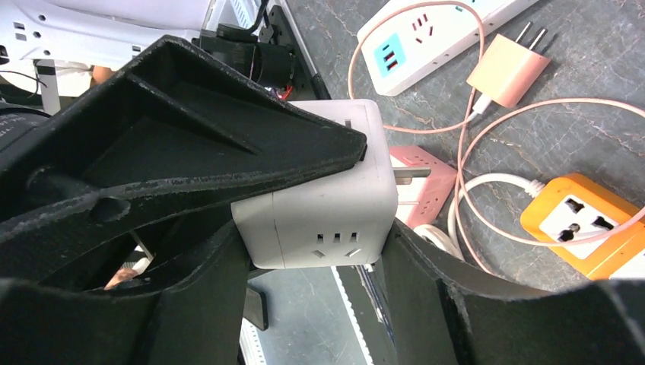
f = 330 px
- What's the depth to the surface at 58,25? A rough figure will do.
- 532 millimetres
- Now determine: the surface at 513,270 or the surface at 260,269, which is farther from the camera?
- the surface at 513,270
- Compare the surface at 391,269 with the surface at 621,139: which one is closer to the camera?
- the surface at 391,269
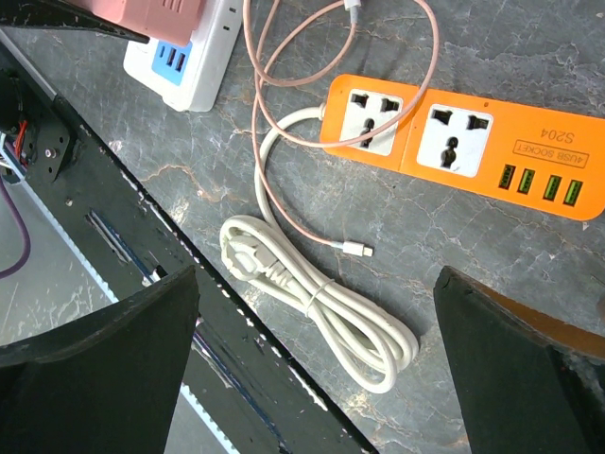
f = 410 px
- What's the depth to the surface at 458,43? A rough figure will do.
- 236 millimetres
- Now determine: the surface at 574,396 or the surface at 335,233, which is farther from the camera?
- the surface at 335,233
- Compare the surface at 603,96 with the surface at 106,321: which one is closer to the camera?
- the surface at 106,321
